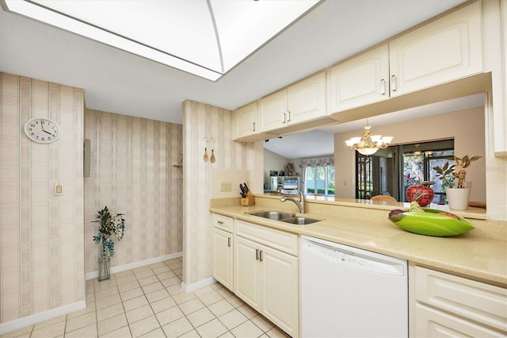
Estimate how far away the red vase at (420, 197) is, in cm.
146.0
